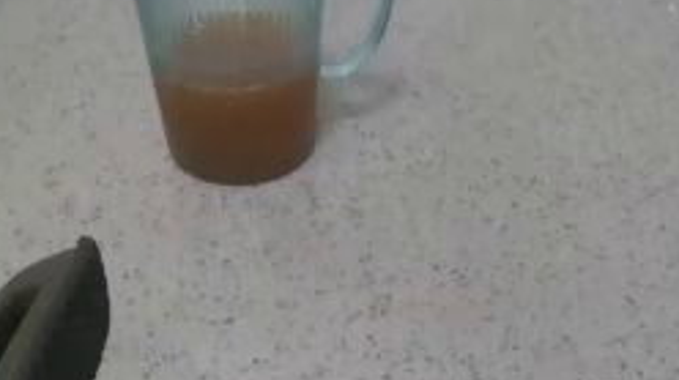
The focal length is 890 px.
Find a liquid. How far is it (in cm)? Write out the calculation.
Pixel: (239, 80)
Edge pixels: (160, 98), (316, 98)
Size in pixels = 316 − 160 = 156 px
Physical size ≈ 6.9 cm
Distance = focal length × physical size ÷ size in pixels = 890 × 6.9 ÷ 156 = 39.4 cm
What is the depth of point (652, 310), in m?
0.36
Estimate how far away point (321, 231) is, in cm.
39.5
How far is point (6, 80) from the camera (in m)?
0.47
